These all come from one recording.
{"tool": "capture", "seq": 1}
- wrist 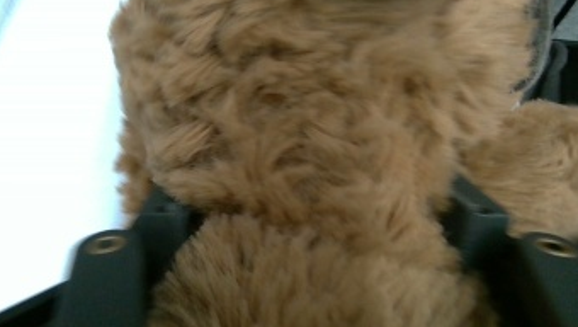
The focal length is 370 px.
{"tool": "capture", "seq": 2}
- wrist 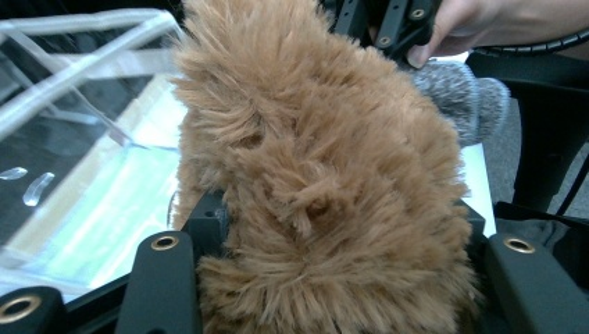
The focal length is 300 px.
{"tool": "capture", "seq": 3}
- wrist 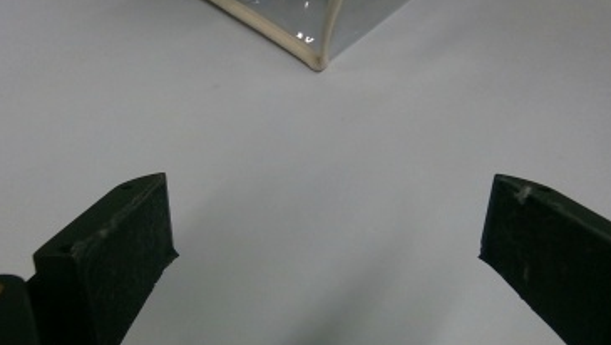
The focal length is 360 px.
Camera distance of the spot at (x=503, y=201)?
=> 84 millimetres.
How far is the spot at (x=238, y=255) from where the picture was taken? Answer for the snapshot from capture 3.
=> 171 millimetres.
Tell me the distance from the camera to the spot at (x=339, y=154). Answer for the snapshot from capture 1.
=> 78 millimetres.
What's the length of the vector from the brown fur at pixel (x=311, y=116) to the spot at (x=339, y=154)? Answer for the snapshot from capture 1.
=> 10 millimetres.
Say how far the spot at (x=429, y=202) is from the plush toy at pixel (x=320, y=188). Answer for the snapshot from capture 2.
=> 28 millimetres.
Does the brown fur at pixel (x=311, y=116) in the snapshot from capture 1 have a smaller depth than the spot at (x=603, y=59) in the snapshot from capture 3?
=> Yes.
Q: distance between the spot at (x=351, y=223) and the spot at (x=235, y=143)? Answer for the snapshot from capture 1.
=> 30 millimetres.
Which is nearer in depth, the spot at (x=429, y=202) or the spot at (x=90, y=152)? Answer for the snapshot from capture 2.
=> The spot at (x=429, y=202).
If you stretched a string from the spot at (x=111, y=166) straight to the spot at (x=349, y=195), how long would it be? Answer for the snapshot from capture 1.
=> 150 millimetres.
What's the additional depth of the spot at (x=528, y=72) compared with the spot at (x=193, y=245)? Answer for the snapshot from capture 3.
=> 97 millimetres.
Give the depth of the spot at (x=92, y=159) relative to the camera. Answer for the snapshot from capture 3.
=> 188 millimetres.
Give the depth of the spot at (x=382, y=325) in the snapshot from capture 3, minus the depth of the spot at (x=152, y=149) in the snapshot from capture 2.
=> -286 millimetres.
